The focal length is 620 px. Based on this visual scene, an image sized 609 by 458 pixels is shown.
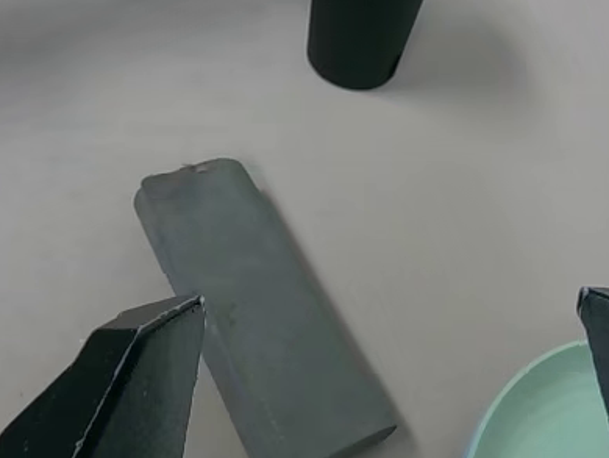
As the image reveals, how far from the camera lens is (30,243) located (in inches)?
10.97

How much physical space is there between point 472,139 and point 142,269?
0.204m

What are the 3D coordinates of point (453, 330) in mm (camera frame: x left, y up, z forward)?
(-70, -48, 287)

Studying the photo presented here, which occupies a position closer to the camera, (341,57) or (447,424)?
(447,424)

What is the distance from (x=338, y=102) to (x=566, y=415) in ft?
0.681

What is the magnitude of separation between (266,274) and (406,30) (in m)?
0.184

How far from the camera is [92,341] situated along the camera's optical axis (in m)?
0.078

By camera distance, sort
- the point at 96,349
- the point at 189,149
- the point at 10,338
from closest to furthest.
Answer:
the point at 96,349 → the point at 10,338 → the point at 189,149

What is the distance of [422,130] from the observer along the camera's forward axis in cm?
36.2

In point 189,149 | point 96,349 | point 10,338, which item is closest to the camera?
point 96,349

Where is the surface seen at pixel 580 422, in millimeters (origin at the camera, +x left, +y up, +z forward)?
(-119, -84, 258)

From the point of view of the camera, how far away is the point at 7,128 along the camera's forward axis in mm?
311

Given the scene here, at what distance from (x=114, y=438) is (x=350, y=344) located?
0.212 m

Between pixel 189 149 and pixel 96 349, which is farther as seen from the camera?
pixel 189 149

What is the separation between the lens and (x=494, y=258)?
0.316 m

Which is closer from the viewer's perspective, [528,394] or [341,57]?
[528,394]

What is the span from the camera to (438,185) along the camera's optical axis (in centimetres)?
33.9

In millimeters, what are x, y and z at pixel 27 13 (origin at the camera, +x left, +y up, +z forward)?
(158, 123, 358)

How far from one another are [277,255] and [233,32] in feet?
0.566

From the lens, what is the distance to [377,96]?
0.372 metres

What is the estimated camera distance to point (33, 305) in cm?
26.2

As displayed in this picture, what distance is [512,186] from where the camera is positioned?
0.347 metres

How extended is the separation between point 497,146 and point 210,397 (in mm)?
223
